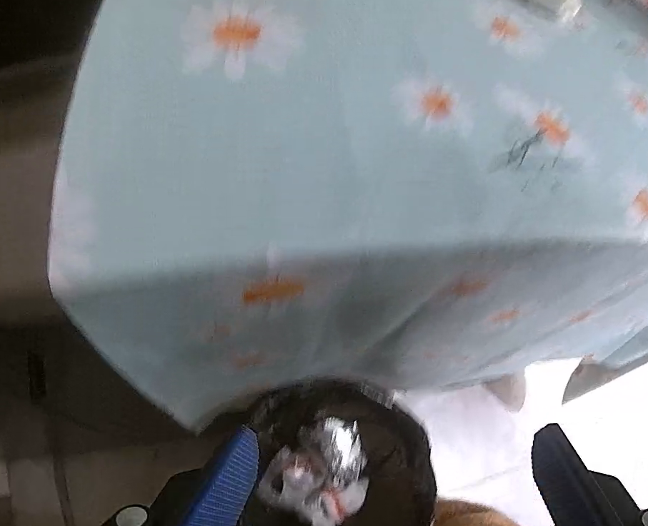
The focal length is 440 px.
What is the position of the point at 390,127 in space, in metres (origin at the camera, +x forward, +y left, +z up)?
(0.184, -0.027, 0.059)

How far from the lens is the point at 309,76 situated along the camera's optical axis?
18.8 centimetres

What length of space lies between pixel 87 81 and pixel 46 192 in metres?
0.056

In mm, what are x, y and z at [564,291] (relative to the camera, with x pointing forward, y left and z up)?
(267, -162, -16)

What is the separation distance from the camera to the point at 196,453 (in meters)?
0.850

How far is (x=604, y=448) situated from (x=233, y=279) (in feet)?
4.467

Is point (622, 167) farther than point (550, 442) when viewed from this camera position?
Yes

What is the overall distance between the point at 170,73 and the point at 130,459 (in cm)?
87.7

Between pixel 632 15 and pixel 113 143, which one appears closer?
pixel 113 143

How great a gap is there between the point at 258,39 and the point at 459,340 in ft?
0.880

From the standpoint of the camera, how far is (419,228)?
164 millimetres

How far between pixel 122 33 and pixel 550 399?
4.224 feet

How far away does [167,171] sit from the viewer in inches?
5.97

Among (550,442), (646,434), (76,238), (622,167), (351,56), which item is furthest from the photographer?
(646,434)

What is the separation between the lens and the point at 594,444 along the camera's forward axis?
1046 millimetres

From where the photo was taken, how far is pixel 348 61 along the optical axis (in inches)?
7.82

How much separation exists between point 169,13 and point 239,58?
56 millimetres

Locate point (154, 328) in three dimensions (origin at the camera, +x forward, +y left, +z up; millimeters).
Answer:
(177, 73, -26)

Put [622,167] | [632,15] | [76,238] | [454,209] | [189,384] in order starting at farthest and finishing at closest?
[632,15] > [189,384] > [622,167] > [454,209] > [76,238]

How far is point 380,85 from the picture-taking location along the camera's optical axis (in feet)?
0.642

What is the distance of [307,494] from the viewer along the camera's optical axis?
48.4cm

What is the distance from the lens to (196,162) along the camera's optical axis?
0.511 feet
